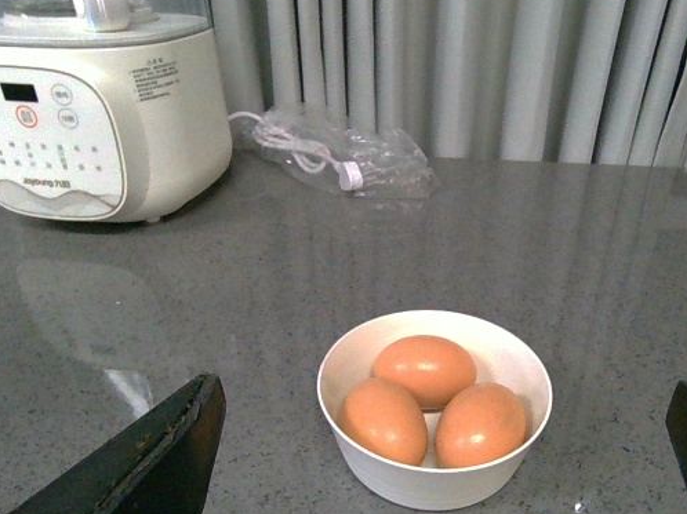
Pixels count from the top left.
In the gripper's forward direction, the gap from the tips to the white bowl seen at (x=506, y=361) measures 7 inches.
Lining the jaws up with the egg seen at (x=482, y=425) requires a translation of 1 inch to the right and 5 inches down.
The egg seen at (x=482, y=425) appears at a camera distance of 10 inches.
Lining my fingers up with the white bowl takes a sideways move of 2 inches to the right.
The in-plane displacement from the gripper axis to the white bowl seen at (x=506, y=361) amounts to 2 inches to the right and 5 inches down.
